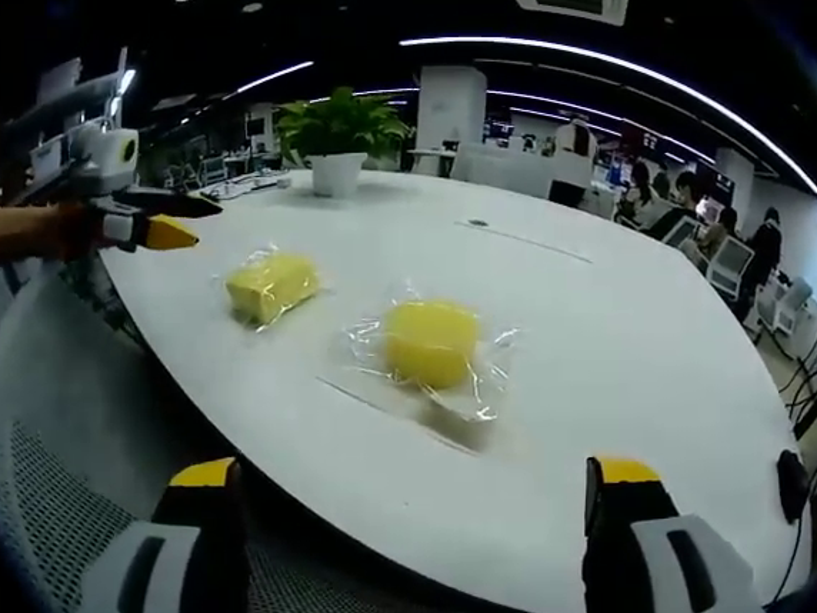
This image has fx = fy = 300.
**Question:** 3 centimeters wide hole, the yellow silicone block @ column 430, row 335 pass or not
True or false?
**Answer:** false

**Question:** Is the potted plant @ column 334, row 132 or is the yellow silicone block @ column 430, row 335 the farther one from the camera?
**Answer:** the potted plant

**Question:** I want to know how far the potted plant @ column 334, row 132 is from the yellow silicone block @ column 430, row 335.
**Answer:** 0.701 meters

